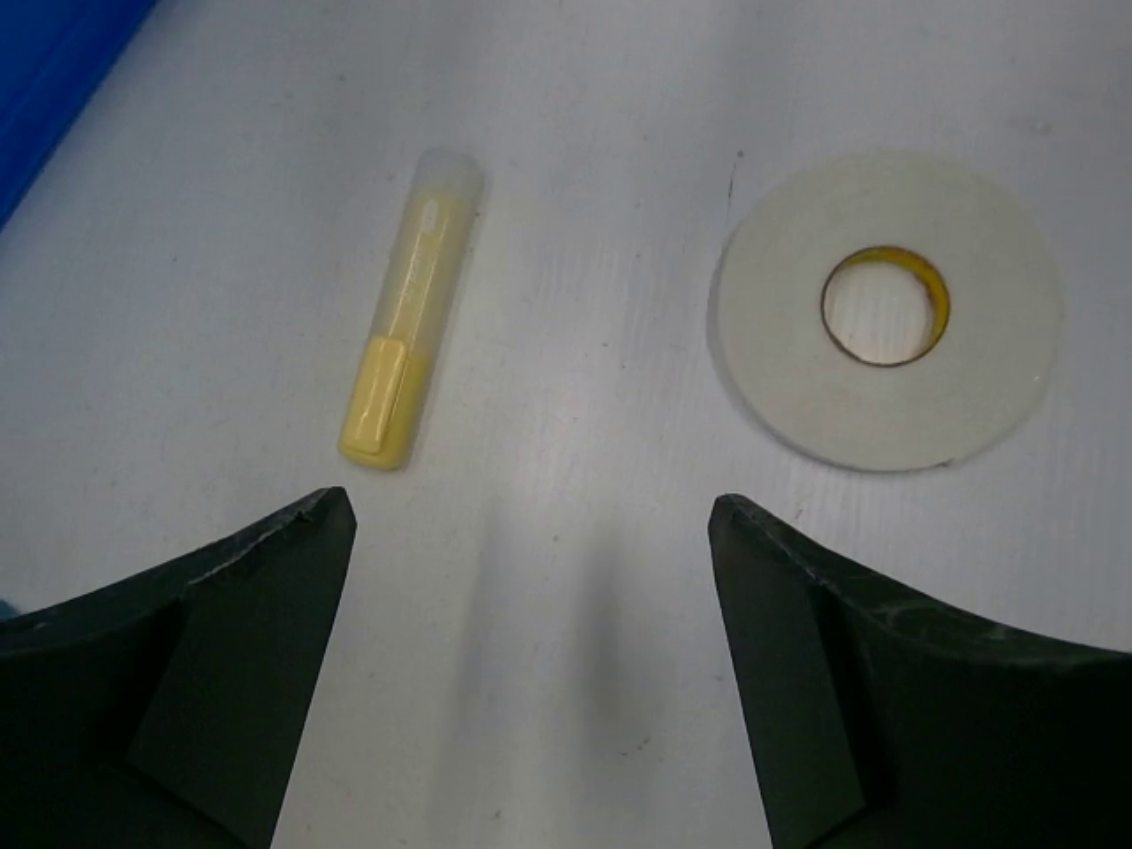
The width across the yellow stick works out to 2.5 cm.
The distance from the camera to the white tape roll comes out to 23.6 cm.
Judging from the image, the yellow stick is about 11.8 cm long.
